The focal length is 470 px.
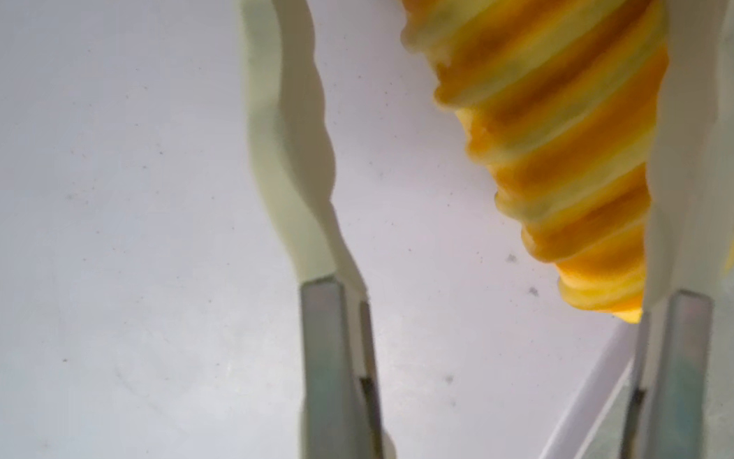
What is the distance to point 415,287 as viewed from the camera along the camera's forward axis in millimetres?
164

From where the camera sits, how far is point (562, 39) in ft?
0.352

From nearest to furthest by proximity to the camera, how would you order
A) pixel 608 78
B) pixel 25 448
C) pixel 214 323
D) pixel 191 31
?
pixel 608 78, pixel 191 31, pixel 214 323, pixel 25 448

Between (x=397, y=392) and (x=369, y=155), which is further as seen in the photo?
(x=397, y=392)

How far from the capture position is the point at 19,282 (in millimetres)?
178

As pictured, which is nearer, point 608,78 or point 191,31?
point 608,78

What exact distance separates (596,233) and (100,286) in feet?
0.510

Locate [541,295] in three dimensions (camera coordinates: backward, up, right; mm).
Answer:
(-160, -22, 63)

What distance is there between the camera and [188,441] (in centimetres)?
19.1

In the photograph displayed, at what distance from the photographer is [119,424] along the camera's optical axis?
0.625ft

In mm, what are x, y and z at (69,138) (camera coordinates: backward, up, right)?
(-163, 22, -80)

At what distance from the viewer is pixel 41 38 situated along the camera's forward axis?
157 mm

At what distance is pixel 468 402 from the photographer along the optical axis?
0.175 metres

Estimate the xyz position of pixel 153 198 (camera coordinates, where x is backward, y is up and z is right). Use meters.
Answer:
(-0.165, 0.007, -0.061)

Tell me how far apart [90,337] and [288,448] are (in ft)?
0.244

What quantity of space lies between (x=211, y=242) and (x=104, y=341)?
51mm

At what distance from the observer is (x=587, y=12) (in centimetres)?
10.5

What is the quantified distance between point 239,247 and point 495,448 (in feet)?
0.394

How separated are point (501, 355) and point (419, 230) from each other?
0.055m

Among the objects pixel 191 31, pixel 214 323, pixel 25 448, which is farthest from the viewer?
pixel 25 448

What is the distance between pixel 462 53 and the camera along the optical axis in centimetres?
11.8

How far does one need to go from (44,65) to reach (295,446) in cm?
13.4
